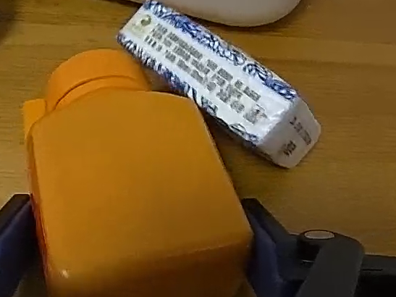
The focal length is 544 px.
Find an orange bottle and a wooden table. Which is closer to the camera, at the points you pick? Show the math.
Orange bottle: pixel (132, 193), depth: about 13.0 cm
Wooden table: pixel (393, 84), depth: about 22.0 cm
Compare the depths: 13.0 < 22.0
Closer to the camera: orange bottle
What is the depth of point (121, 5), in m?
0.258
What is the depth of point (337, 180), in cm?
18.2
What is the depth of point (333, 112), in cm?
20.7
